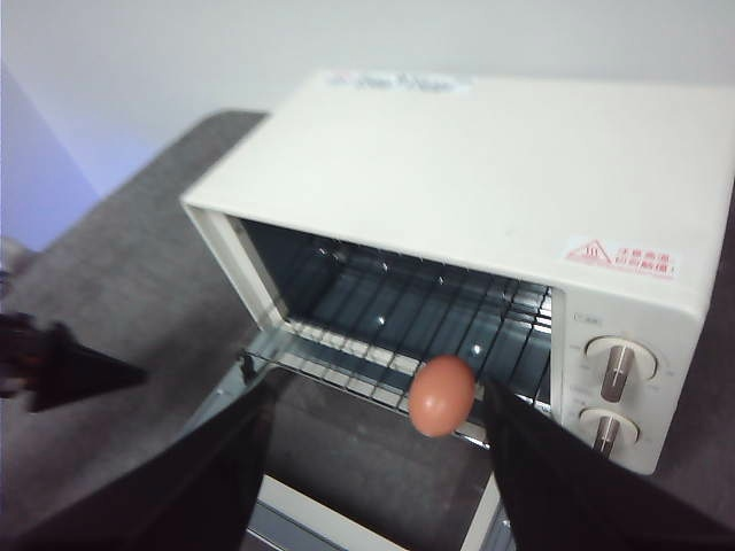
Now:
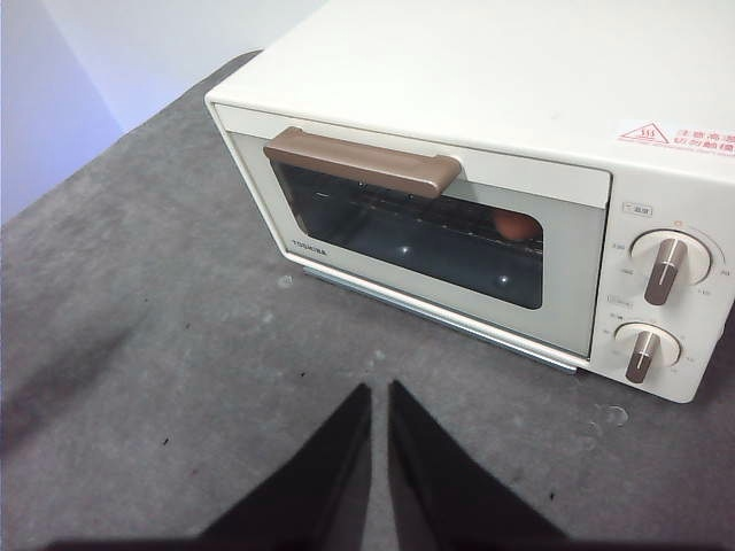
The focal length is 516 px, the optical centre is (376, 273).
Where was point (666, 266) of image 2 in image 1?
[617, 373]
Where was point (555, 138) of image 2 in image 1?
[510, 255]
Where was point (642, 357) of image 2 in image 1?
[604, 442]
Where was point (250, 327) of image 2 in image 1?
hidden
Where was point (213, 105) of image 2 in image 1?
[189, 207]
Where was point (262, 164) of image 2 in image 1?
[240, 255]
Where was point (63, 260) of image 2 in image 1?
hidden
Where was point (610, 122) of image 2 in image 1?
[558, 238]
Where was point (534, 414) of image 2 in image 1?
hidden
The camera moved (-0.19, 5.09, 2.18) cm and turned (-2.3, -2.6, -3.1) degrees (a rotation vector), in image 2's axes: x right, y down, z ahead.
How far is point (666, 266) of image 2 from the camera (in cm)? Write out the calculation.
Match in image 1: (617, 373)
Lens distortion: small
Without the rotation = (617, 373) rotated by (2.3, 2.6, 3.1) degrees = (639, 367)
Parallax in y = 367 − 266 = 101 px
Pixels from centre = 367 − 273 = 94 px
Depth = (focal length × move down − pixels from centre × move ahead) ÷ parallax = (516 × 5.09 − 94 × 2.18) ÷ 101 = (2626.44 − 204.92) ÷ 101 = 2421.52 ÷ 101 = 24.0 cm
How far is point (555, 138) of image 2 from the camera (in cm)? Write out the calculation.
Match in image 1: (510, 255)
Lens distortion: small
Without the rotation = (510, 255) rotated by (2.3, 2.6, 3.1) degrees = (537, 242)
Parallax in y = 242 − 138 = 104 px
Pixels from centre = 242 − 273 = -31 px
Depth = (focal length × move down − pixels from centre × move ahead) ÷ parallax = (516 × 5.09 − (-31) × 2.18) ÷ 104 = (2626.44 − (-67.58)) ÷ 104 = 2694.02 ÷ 104 = 25.9 cm
